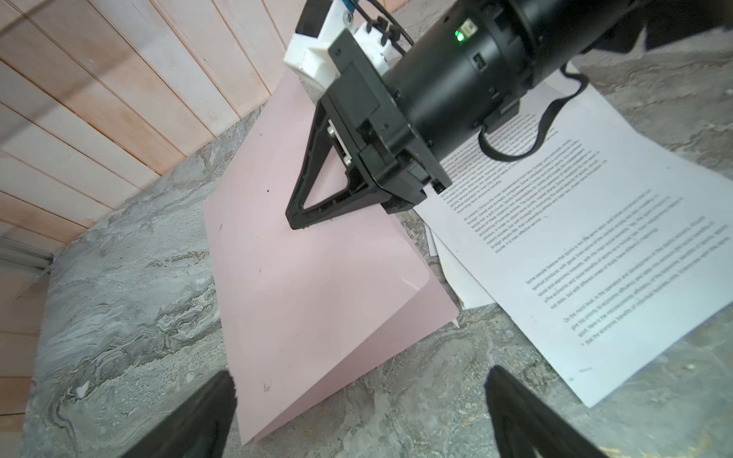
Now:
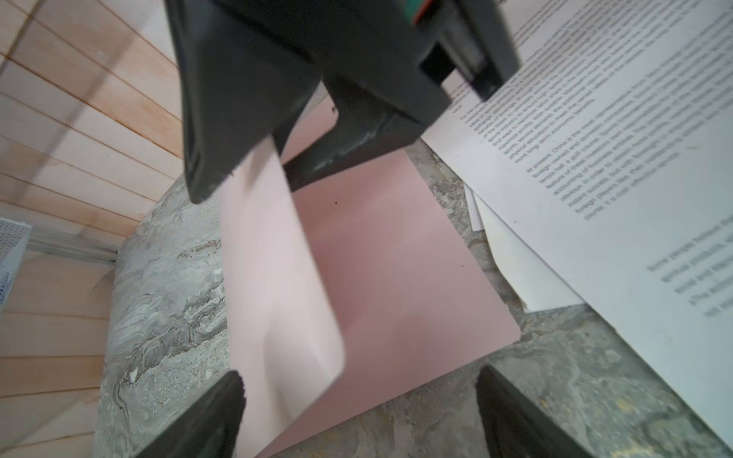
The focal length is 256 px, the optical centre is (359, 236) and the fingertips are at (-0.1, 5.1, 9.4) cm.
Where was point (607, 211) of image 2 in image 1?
[507, 248]
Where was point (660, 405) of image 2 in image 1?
[531, 359]
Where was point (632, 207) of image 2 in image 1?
[519, 247]
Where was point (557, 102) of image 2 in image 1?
[481, 179]
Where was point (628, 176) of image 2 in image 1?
[517, 229]
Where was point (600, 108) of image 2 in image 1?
[504, 186]
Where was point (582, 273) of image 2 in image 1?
[495, 284]
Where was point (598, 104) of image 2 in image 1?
[503, 184]
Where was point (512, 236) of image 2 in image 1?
[455, 260]
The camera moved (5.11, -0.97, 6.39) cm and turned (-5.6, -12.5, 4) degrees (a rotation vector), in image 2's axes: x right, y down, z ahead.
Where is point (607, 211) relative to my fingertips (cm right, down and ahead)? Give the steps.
In image 1: (507, 248)
Lens distortion: small
With the camera's turn undone = (507, 248) rotated by (5.6, 12.5, -4) degrees = (594, 208)
Shift in x = 594 - 607 = -13 px
Pixels from centre = 594 - 359 = 235 px
Depth = (focal length × move right - pixels from centre × move ahead) / shift = (256 × 5.11 - 235 × 6.39) / (-13) = (1308.16 - 1501.65) / (-13) = -193.49 / (-13) = 14.9 cm
Right of the camera = (x - centre x) × depth / focal length = (607 - 359) × 14.9 / 256 = 14.4 cm
Down from the camera = (y - centre y) × depth / focal length = (211 - 236) × 14.9 / 256 = -1.5 cm
Offset = (right, down, depth) - fingertips = (14.4, -1.5, 14.9) - (-0.1, 5.1, 9.4) = (14.5, -6.6, 5.5) cm
Between the fingers? no
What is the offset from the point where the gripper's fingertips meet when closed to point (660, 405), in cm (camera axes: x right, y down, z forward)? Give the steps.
In image 1: (531, 359)
Lens distortion: small
With the camera's turn undone = (531, 359) rotated by (5.6, 12.5, -4) degrees = (626, 334)
Shift in y = 334 - 405 = -71 px
Pixels from centre = 334 - 236 = 98 px
Depth = (focal length × move down - pixels from centre × move ahead) / shift = (256 × (-0.97) - 98 × 6.39) / (-71) = (-248.32 - 626.22) / (-71) = -874.54 / (-71) = 12.3 cm
Right of the camera ≈ 14.6 cm
Down from the camera ≈ 7.6 cm
Offset = (right, down, depth) - fingertips = (14.6, 7.6, 12.3) - (-0.1, 5.1, 9.4) = (14.7, 2.5, 2.9) cm
Between the fingers? no
